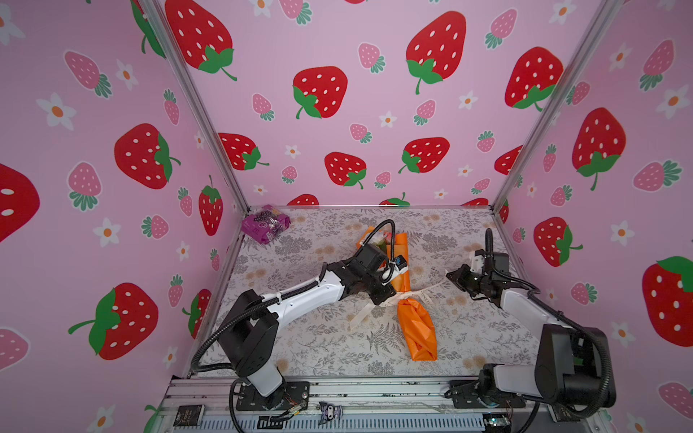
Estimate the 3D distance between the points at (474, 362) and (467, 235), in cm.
52.6
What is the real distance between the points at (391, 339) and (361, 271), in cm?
34.2
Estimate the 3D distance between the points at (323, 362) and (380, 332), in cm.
20.1
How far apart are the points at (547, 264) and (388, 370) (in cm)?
66.9
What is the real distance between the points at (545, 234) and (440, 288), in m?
0.425
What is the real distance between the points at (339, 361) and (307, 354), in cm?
10.4
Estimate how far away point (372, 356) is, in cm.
82.6
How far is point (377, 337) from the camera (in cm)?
86.2
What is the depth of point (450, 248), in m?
1.096
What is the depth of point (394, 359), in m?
0.820
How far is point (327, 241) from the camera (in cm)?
111.5
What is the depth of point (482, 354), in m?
0.829
